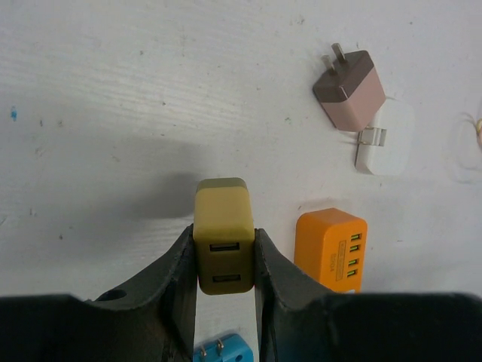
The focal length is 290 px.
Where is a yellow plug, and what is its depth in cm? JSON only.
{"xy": [223, 234], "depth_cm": 12.0}
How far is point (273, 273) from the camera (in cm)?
8.8
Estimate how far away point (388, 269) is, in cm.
31.9
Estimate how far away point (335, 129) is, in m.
0.237
